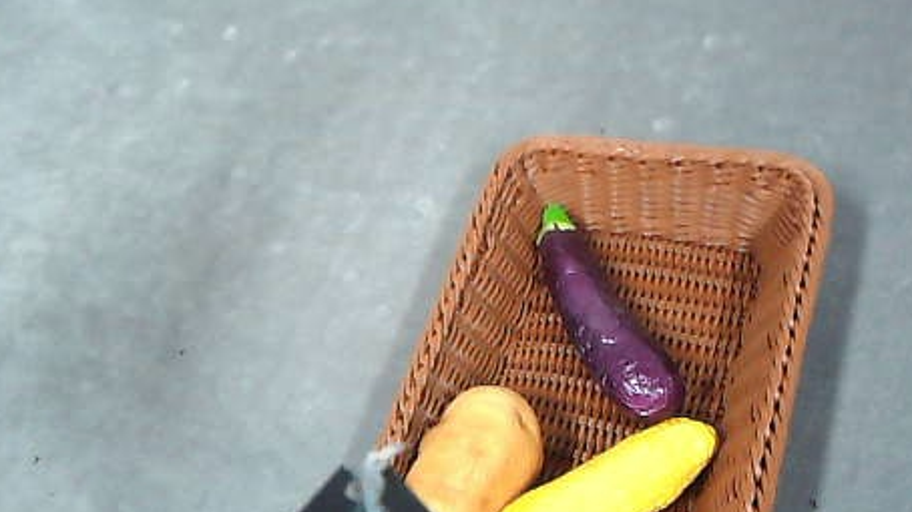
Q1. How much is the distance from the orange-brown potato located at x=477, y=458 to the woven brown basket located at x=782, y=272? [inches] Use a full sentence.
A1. distance from the orange-brown potato located at x=477, y=458 to the woven brown basket located at x=782, y=272 is roughly 7.8 inches

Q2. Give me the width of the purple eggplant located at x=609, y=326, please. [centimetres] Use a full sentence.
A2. The real-world width of the purple eggplant located at x=609, y=326 is close to 3.2 centimetres.

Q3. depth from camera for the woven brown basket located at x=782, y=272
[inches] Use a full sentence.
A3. From the lens, the woven brown basket located at x=782, y=272 is about 19.4 inches away.

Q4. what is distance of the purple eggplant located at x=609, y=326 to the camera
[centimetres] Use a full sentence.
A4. Measured from the camera, the purple eggplant located at x=609, y=326 is 49.1 centimetres away.

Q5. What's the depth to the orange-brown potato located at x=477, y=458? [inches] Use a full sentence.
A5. From the lens, the orange-brown potato located at x=477, y=458 is about 17.8 inches away.

